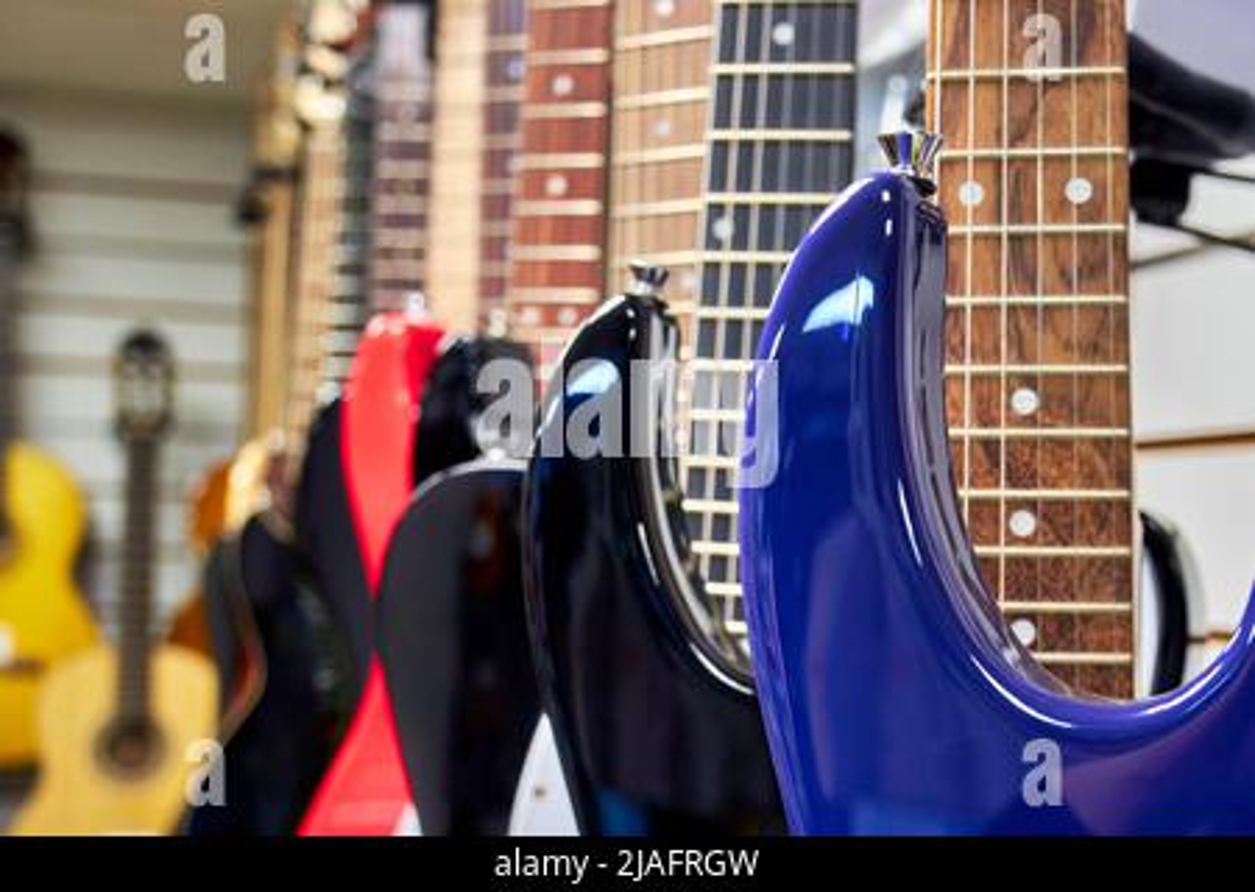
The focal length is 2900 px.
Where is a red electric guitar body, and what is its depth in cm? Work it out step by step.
Pixel: (375, 519)
Edges: (358, 832), (391, 313)
Span in pixels = √((391 − 358)² + (832 − 313)²) = 520 px
True span ≈ 33.6 cm
Depth = focal length × true span / span in pixels = 2900 × 33.6 / 520 = 187.4 cm
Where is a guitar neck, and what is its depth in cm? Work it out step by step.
Pixel: (352, 229)
Edges: (338, 391), (366, 45)
Span in pixels = √((366 − 338)² + (391 − 45)²) = 347 px
True span ≈ 29.1 cm
Depth = focal length × true span / span in pixels = 2900 × 29.1 / 347 = 243.2 cm
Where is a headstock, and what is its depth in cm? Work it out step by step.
Pixel: (143, 388)
Edges: (143, 441), (146, 330)
Span in pixels = √((146 − 143)² + (441 − 330)²) = 111 px
True span ≈ 15.5 cm
Depth = focal length × true span / span in pixels = 2900 × 15.5 / 111 = 405.0 cm
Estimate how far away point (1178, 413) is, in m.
1.700
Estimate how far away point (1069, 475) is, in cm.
151.2
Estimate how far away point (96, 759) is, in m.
3.604
